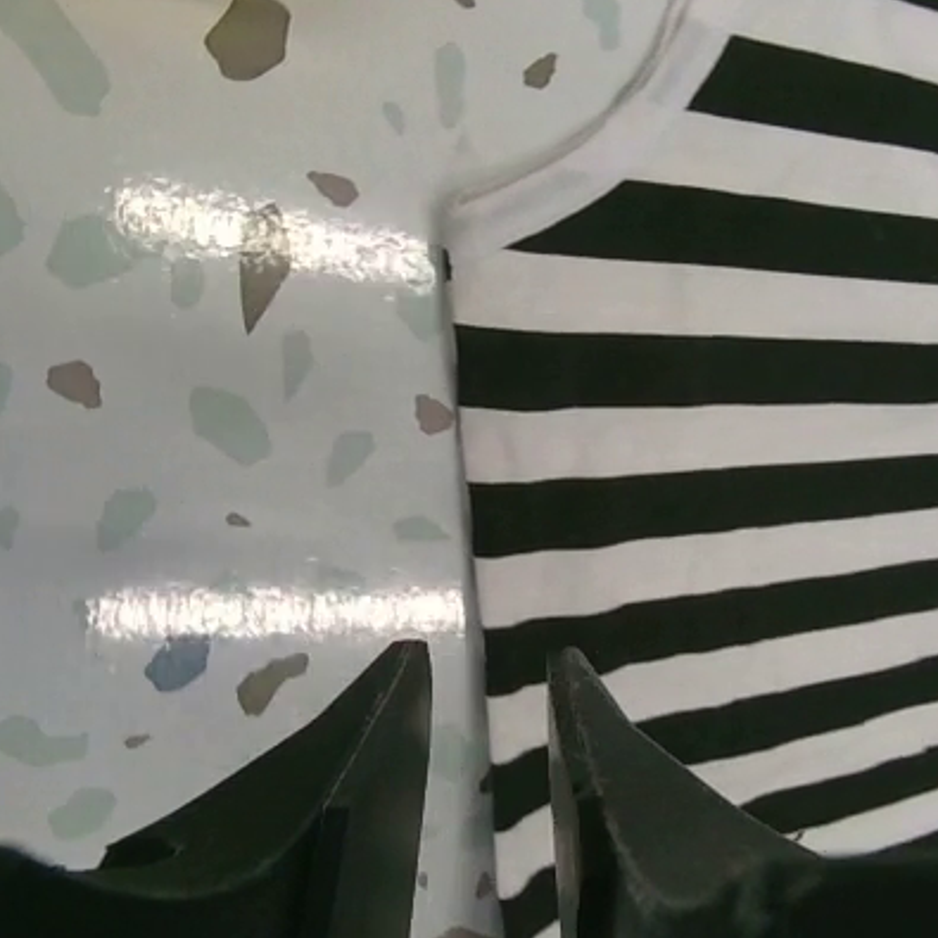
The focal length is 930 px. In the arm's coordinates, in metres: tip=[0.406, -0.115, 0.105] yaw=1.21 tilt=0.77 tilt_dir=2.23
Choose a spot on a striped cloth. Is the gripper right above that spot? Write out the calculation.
Striped cloth: at (872, 400)
Going straight down, the gripper lands at: (340, 545)
Gap right in the image ≈ 0.171 m
Gap up in the image ≈ 0.029 m
Image right, in the arm's axes = (cos(yaw), sin(yaw)) = (cos(1.21), sin(1.21)) = (0.353, 0.936)
Image up, in the arm's axes = (-sin(yaw), cos(yaw)) = (-0.936, 0.353)
Move = gap right × image right + gap up × image up = 0.171 × (0.353, 0.936) + 0.029 × (-0.936, 0.353) = (0.033, 0.170) m
Target = tip + move = (0.406, -0.115) + (0.033, 0.170) = (0.439, 0.055) m
Distance to move = √(0.033² + 0.170²) = 0.173 m
Lined up (within 0.02 m)? 0.173 ≥ 0.02, so no
